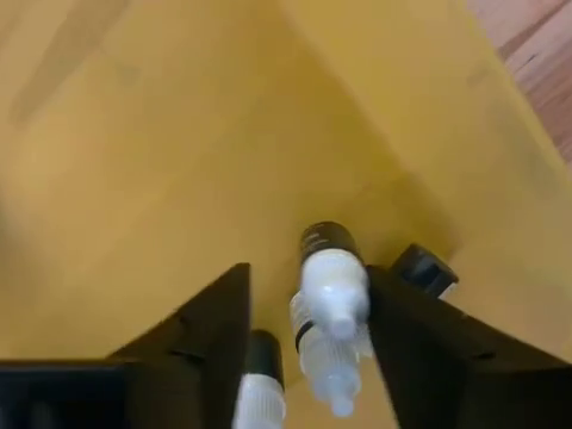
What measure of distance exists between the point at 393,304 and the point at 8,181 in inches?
4.81

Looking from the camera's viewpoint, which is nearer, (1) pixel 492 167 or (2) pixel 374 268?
(2) pixel 374 268

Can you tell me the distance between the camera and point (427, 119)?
126 millimetres

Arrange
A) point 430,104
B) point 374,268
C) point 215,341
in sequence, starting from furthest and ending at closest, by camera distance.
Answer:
point 430,104 → point 374,268 → point 215,341

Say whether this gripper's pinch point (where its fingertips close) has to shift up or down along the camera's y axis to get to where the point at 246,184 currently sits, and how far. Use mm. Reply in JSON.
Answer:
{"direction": "up", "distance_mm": 30}

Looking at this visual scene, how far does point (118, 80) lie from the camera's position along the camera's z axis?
11.5cm

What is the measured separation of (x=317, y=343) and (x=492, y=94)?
96 mm

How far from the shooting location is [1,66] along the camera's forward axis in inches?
4.39

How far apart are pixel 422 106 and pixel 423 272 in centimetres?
5.3

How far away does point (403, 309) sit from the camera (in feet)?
0.267

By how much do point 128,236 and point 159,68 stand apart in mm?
56

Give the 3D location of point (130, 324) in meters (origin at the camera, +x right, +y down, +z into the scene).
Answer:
(-0.057, 0.040, 0.140)

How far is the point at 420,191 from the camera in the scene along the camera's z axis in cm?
13.3

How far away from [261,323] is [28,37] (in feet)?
0.387

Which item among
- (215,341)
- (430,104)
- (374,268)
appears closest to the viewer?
(215,341)

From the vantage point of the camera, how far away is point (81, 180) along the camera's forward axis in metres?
0.123

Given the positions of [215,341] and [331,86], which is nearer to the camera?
[215,341]

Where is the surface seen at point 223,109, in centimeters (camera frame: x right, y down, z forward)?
(-2.0, -3.3, 12.0)

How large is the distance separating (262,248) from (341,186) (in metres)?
0.034

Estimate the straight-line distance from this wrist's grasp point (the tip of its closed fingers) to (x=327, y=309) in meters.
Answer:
0.018

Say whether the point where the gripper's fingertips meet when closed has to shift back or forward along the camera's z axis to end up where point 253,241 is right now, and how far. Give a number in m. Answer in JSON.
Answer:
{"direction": "forward", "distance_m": 0.024}

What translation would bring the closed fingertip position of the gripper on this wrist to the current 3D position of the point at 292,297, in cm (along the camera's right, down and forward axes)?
(-0.6, 1.0, 2.9)

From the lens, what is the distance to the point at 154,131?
4.74 inches

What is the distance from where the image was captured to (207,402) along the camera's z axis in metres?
0.061

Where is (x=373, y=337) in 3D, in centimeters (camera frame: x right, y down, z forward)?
(2.2, 3.2, 9.8)

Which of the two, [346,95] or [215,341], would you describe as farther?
[346,95]

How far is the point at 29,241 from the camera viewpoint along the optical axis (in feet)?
0.419
